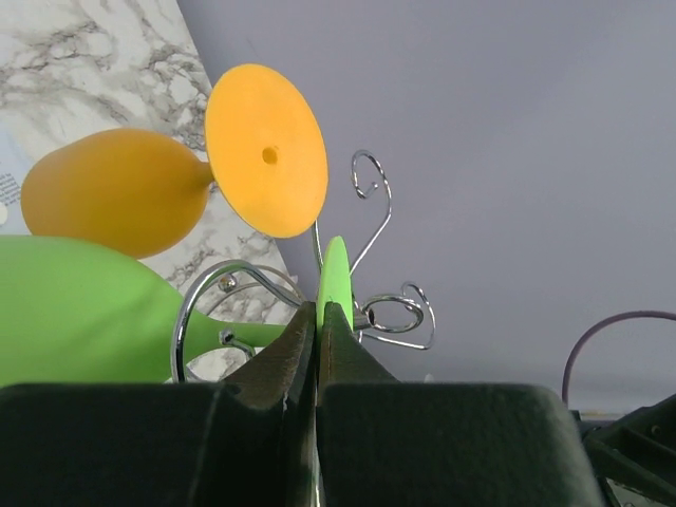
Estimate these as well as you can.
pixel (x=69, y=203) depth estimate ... 21.9 cm
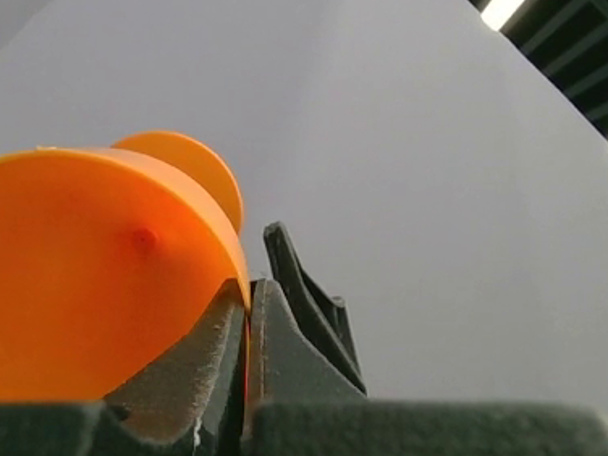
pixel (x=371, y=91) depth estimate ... 79.7 cm
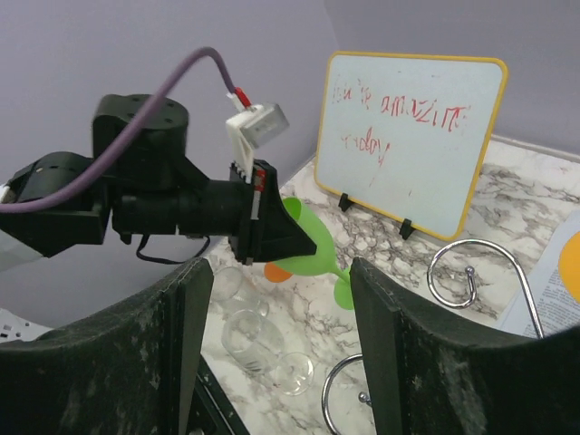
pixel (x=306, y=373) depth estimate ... 56.6 cm
